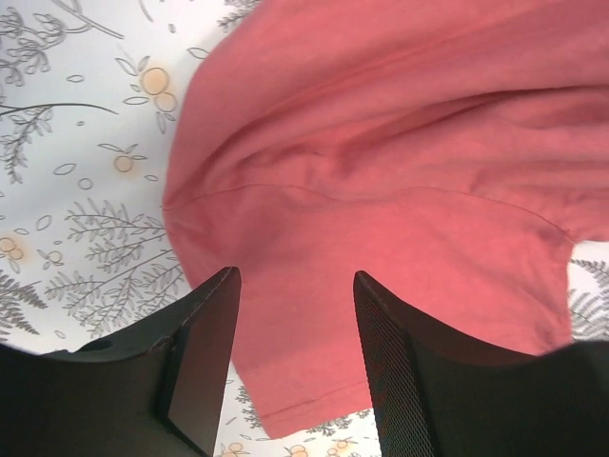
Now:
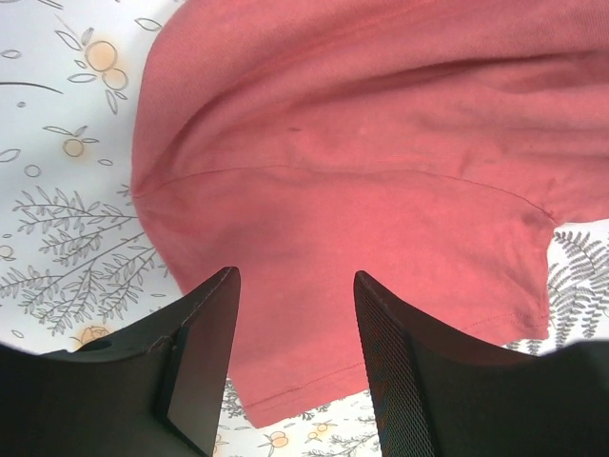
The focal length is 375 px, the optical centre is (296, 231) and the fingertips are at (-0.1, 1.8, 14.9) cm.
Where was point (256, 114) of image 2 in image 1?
[285, 138]
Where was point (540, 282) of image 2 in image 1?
[561, 297]
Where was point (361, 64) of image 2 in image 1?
[389, 94]
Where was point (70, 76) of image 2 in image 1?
[126, 99]
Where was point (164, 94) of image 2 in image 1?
[202, 117]
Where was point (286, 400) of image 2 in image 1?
[302, 412]
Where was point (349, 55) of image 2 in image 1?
[378, 86]
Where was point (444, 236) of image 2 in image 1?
[458, 251]
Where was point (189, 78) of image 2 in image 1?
[227, 104]
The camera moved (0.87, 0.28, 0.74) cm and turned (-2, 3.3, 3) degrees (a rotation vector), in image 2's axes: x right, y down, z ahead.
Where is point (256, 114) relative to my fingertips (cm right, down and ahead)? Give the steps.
Match in image 1: (285, 138)
Lens distortion: small
Corrected for the turn = (285, 138) rotated by (2, -3.3, -3) degrees = (258, 125)
Disparity in y = 125 − 114 = 11 px
Pixels from centre = 125 − 231 = -106 px
Depth = (focal length × move down − pixels from centre × move ahead) / disparity = (375 × 0.28 − (-106) × 0.74) / 11 = (105 − (-78.44)) / 11 = 183.44 / 11 = 16.7 cm
Right of the camera = (x − centre x) × depth / focal length = (256 − 296) × 16.7 / 375 = -1.8 cm
Down from the camera = (y − centre y) × depth / focal length = (114 − 231) × 16.7 / 375 = -5.2 cm
Offset = (right, down, depth) − fingertips = (-1.8, -5.2, 16.7) − (-0.1, 1.8, 14.9) = (-1.7, -7.0, 1.8) cm
Between the fingers? no
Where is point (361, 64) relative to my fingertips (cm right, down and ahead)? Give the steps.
Match in image 1: (389, 94)
Lens distortion: small
Corrected for the turn = (389, 94) rotated by (2, -3.3, -3) degrees = (360, 77)
Disparity in y = 77 − 64 = 13 px
Pixels from centre = 77 − 231 = -154 px
Depth = (focal length × move down − pixels from centre × move ahead) / disparity = (375 × 0.28 − (-154) × 0.74) / 13 = (105 − (-113.96)) / 13 = 218.96 / 13 = 16.8 cm
Right of the camera = (x − centre x) × depth / focal length = (361 − 296) × 16.8 / 375 = 2.9 cm
Down from the camera = (y − centre y) × depth / focal length = (64 − 231) × 16.8 / 375 = -7.5 cm
Offset = (right, down, depth) − fingertips = (2.9, -7.5, 16.8) − (-0.1, 1.8, 14.9) = (3.0, -9.3, 1.9) cm
Between the fingers? no
